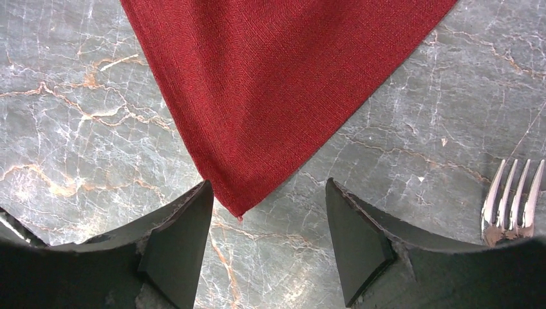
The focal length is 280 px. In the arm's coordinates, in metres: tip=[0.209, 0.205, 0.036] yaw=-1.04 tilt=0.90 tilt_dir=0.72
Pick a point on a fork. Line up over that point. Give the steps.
Fork: pixel (497, 232)
Going straight down, the gripper lands at: (278, 181)
Error right in the image: about 0.122 m
Error up in the image: about -0.025 m
Image right, in the arm's axes = (cos(yaw), sin(yaw)) = (cos(-1.04), sin(-1.04)) = (0.506, -0.862)
Image up, in the arm's axes = (-sin(yaw), cos(yaw)) = (0.862, 0.506)
Move = error right * image right + error up * image up = 0.122 * (0.506, -0.862) + (-0.025) * (0.862, 0.506) = (0.040, -0.118) m
New position = tip + move = (0.209, 0.205) + (0.040, -0.118) = (0.249, 0.087) m
Distance to move = sqrt(0.040^2 + (-0.118)^2) = 0.125 m
Already lined up (within 0.02 m)? 0.125 >= 0.02, so no
